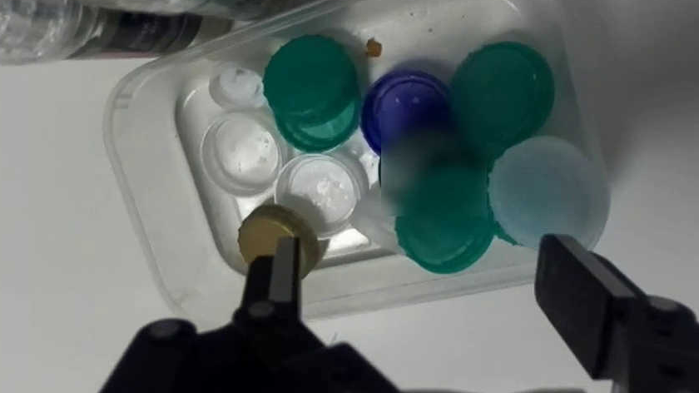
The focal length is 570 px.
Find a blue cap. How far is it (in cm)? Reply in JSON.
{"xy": [408, 106], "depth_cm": 23.3}
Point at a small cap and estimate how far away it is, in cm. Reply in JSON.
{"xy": [504, 78], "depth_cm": 21.9}
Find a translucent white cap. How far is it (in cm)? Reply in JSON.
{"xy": [548, 189], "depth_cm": 19.3}
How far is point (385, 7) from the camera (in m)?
0.239
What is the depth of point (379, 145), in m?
0.240
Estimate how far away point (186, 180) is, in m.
0.283
